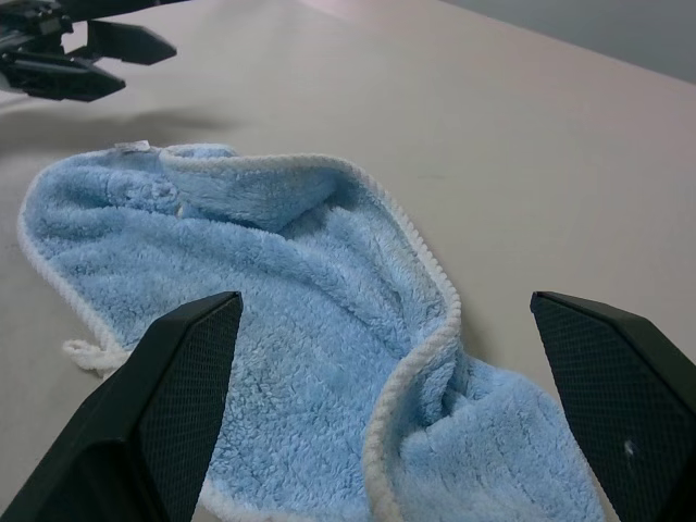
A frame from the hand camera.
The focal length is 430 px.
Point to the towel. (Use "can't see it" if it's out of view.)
(295, 315)
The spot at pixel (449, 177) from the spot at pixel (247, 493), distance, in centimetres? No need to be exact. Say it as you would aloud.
Twenty-one centimetres.
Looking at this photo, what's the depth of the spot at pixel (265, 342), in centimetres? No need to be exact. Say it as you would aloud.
Seventeen centimetres.
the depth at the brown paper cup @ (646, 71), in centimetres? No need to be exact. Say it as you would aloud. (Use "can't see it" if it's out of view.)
can't see it
